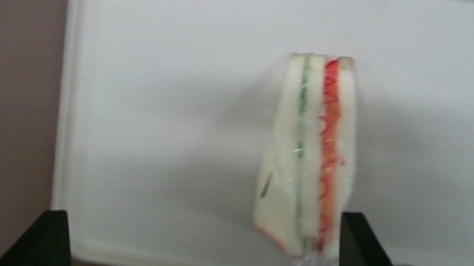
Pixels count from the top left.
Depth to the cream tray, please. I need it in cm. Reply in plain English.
About 36.1 cm.

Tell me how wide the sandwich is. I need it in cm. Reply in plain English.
About 6.1 cm.

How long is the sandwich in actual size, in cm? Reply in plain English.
I'd guess 14.5 cm.

